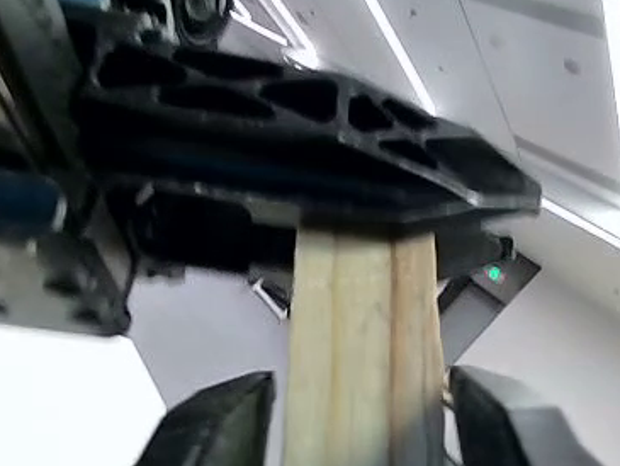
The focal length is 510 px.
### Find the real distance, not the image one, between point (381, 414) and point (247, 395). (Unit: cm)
2.3 cm

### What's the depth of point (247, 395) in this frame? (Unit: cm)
8.5 cm

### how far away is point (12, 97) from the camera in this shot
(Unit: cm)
8.9 cm

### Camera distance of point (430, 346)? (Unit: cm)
9.2 cm

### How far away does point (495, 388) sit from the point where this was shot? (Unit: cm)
7.9 cm

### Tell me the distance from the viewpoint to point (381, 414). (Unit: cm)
8.6 cm

